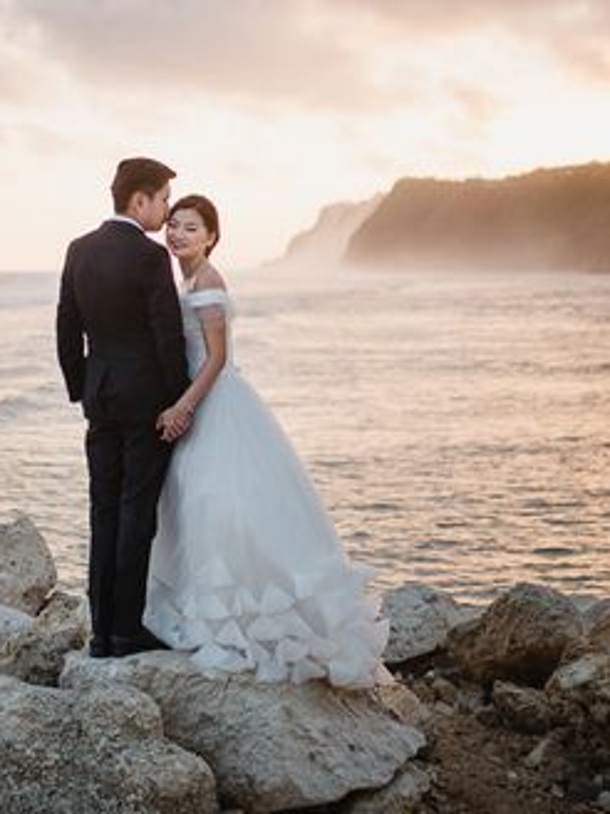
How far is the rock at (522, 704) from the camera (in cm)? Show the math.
Edges: (491, 708), (552, 708)
True size ≈ 33.6 cm
Size in the image = 552 - 491 = 61 px
Focal length ≈ 1000 px
Distance from the camera = focal length × true size / size in the image = 1000 × 33.6 / 61 = 550.8 cm
